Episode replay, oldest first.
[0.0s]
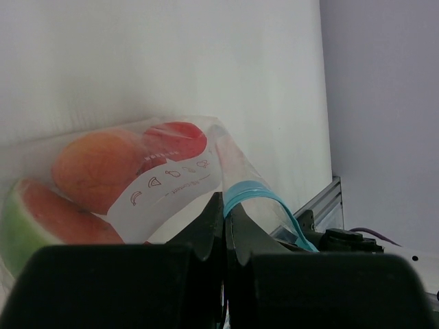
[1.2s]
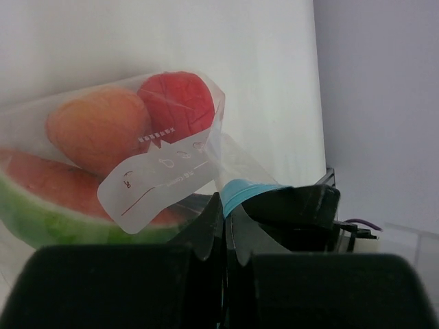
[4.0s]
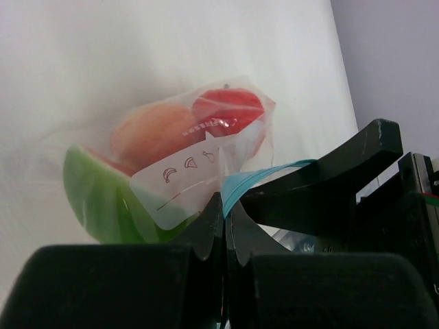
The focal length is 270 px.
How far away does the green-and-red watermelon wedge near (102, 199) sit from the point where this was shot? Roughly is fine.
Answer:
19 centimetres
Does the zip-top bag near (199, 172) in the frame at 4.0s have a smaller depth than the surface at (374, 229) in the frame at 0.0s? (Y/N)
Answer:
Y
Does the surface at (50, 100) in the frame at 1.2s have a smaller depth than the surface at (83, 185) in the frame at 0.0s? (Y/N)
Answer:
Y
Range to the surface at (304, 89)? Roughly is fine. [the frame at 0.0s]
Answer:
55 centimetres
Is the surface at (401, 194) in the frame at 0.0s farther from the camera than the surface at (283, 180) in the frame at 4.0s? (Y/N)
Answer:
Y
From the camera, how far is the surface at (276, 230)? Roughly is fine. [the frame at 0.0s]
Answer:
43 centimetres
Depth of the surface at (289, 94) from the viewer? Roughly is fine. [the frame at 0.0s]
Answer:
50 centimetres
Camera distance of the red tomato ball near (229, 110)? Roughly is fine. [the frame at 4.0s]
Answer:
22 centimetres
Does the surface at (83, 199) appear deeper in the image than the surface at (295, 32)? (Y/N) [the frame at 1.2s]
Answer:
N
